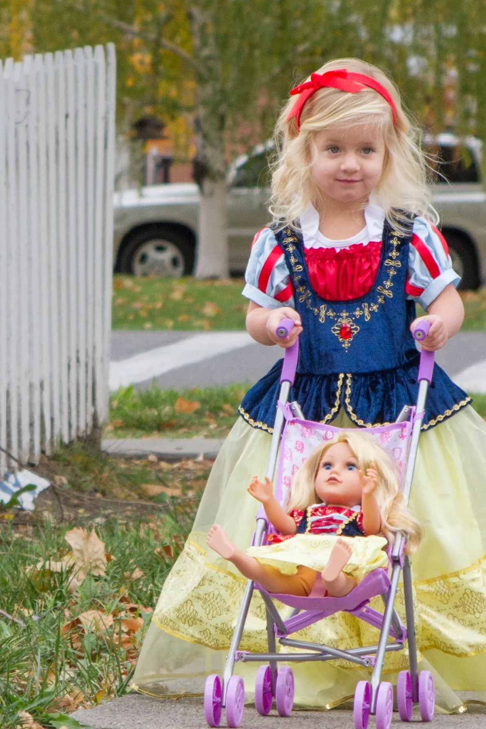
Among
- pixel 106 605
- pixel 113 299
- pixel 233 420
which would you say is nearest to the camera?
pixel 106 605

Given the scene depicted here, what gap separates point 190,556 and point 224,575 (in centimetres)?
18

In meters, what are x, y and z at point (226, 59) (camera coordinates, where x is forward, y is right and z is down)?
(34.57, -0.19, -3.62)

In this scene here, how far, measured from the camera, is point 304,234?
25.6ft

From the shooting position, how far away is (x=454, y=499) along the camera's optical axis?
304 inches

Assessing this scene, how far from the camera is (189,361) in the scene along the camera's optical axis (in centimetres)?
2457

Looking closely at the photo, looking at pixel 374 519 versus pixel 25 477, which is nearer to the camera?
pixel 374 519

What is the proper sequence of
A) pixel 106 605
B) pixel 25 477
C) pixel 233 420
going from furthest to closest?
pixel 233 420 > pixel 25 477 > pixel 106 605

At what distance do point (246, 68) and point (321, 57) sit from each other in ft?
3.20

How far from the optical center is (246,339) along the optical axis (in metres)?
27.0

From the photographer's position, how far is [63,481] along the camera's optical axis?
43.0 ft

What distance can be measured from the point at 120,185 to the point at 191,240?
1.71 meters

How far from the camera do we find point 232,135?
36115mm

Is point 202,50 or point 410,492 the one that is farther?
point 202,50

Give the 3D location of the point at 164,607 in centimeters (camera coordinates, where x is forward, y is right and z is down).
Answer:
(787, -21, 66)

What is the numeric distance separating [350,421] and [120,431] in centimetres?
1017

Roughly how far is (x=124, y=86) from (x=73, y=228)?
23005 mm

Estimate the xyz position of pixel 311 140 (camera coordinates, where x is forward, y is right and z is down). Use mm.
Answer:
(7745, 183, -594)

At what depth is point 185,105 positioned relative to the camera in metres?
37.9

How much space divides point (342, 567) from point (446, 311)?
1061 millimetres

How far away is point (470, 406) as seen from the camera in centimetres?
798

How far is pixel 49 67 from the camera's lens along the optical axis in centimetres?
1334

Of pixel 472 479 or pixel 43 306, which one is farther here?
pixel 43 306
